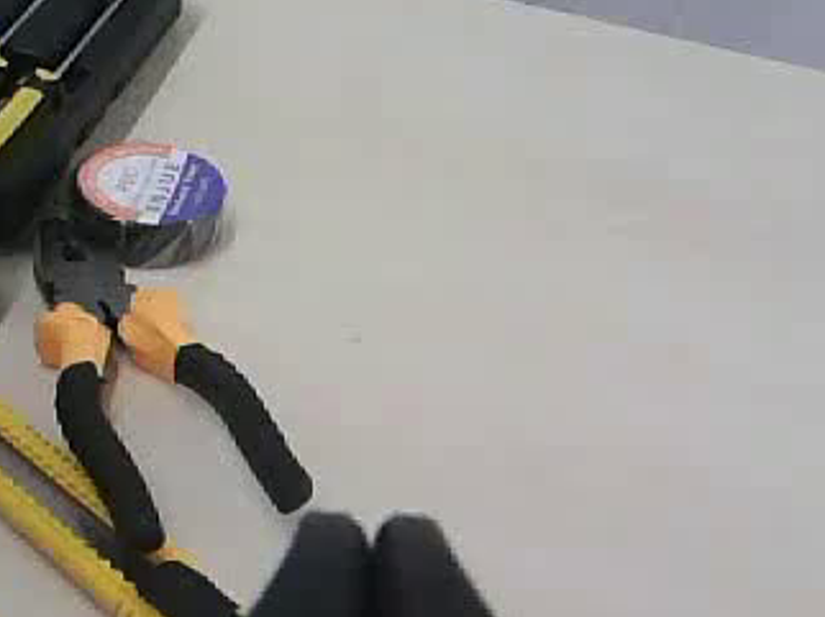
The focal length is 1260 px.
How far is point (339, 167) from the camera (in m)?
0.497
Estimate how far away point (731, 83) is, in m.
0.620
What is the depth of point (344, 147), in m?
0.510
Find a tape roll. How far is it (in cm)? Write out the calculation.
Location: (149, 200)
Edges: (70, 204), (224, 204)
Span in the image = 224 - 70 = 154 px
Actual span ≈ 5.1 cm
Depth = focal length × actual span / span in the image = 1260 × 5.1 / 154 = 41.7 cm
